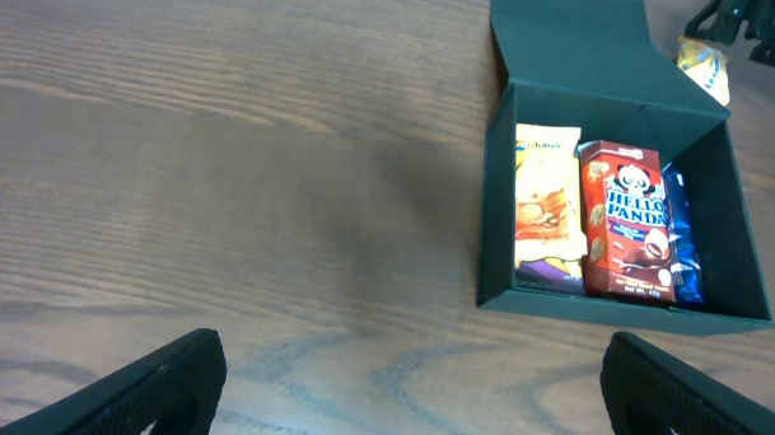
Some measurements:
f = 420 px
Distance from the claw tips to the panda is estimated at 334 mm.
